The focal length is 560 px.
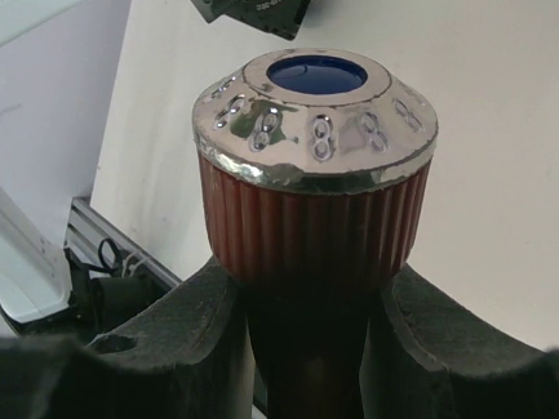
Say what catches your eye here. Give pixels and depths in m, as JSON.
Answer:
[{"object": "reddish-brown faucet", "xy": [314, 196], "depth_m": 0.082}]

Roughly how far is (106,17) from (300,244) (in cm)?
83.2

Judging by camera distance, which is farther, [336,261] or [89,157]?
[89,157]

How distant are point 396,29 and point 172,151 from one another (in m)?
0.341

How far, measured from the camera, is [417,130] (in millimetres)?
87

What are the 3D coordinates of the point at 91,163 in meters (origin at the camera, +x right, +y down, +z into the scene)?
(-0.294, -0.074, 0.890)

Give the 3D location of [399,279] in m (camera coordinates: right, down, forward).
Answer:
(0.023, 0.013, 0.103)

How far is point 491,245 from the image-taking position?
33.4 cm

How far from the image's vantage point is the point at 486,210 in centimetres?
33.8

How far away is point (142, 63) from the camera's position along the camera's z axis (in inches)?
29.33

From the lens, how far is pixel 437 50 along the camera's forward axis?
374 millimetres

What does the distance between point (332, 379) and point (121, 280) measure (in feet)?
1.876

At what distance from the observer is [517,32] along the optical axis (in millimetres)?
327

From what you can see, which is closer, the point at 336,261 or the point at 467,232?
the point at 336,261

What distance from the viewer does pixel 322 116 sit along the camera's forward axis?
0.280 ft

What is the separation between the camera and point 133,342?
0.077 m

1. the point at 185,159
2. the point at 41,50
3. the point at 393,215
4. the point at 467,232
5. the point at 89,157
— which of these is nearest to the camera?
the point at 393,215
